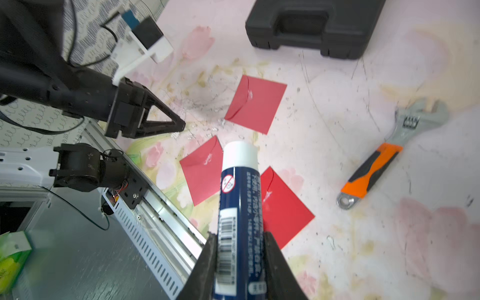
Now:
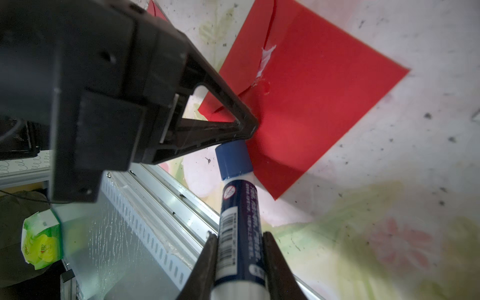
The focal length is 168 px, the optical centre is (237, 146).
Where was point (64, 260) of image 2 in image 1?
[14, 293]
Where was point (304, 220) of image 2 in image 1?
hidden
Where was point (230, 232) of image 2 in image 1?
moved
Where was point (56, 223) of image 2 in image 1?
[28, 248]
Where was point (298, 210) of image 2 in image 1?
hidden
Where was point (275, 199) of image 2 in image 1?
hidden
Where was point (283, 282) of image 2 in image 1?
on the gripper
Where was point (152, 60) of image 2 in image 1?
moved
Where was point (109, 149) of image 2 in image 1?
moved
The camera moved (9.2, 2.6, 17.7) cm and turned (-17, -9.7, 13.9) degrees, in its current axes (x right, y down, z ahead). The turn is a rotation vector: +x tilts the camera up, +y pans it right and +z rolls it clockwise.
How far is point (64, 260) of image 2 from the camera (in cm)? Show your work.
Same point in image 1: (14, 293)
Lens distortion: small, but non-square pixels can throw off triangulation
Estimated depth ≈ 56.1 cm
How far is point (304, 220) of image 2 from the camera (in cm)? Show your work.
Same point in image 1: hidden, so can't triangulate
Estimated depth ≈ 12.7 cm
